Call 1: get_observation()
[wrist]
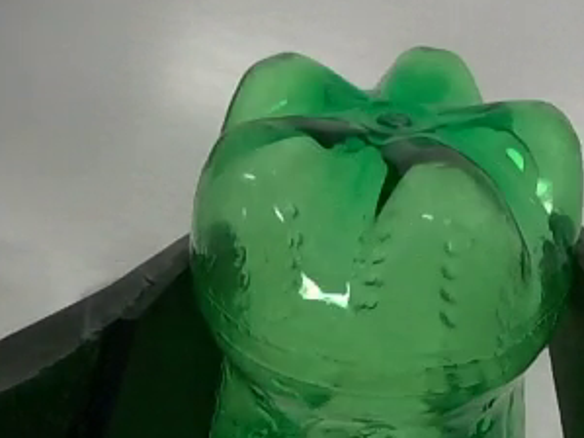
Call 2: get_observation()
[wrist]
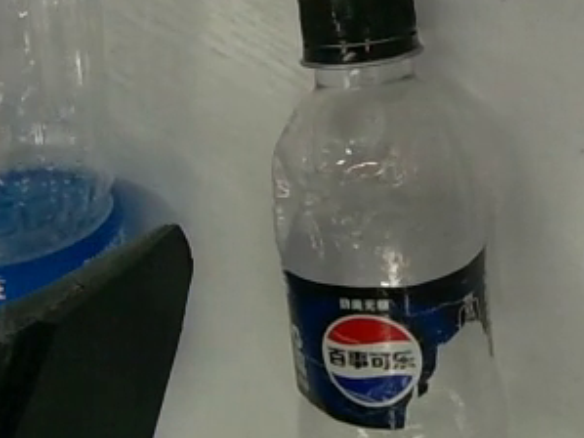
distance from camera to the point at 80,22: 9.4 inches.
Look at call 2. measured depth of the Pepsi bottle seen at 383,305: 7.7 inches.
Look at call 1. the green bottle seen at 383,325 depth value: 4.2 inches.
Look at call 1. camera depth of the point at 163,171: 14.2 inches.
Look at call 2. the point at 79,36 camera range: 9.5 inches.
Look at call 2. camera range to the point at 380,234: 7.6 inches.
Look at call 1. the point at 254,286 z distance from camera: 4.4 inches.
